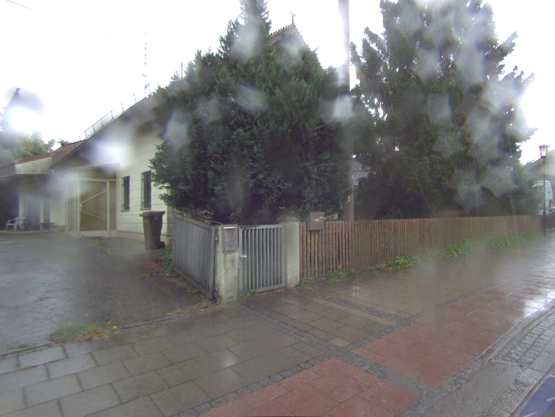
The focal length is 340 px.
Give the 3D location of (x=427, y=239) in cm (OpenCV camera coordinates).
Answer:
(389, 78, 888)

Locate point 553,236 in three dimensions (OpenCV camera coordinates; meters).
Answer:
(12.58, 1.24, 15.48)

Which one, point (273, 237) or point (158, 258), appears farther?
point (158, 258)

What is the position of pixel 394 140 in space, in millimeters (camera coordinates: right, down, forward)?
(4272, -2396, 12467)

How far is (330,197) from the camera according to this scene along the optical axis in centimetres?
697

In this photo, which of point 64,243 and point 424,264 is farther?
point 64,243

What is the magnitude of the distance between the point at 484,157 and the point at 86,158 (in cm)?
1631

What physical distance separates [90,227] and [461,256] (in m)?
12.1

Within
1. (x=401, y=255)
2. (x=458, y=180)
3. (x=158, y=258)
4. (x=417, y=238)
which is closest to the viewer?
(x=158, y=258)

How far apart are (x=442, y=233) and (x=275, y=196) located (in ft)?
18.9

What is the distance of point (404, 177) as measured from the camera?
1113 centimetres

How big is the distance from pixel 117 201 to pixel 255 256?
8.47 metres

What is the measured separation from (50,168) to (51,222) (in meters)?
3.13

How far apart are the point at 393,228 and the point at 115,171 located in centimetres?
1001

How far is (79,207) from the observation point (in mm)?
11977

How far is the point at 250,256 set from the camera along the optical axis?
6519 mm

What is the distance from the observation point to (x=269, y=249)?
247 inches

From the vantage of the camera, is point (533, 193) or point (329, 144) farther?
point (533, 193)

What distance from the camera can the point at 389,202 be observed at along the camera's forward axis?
561 inches

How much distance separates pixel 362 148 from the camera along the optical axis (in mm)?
12289

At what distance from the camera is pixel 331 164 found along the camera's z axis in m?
6.57

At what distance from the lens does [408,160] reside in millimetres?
10542

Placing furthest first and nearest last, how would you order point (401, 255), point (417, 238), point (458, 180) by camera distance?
point (458, 180), point (417, 238), point (401, 255)
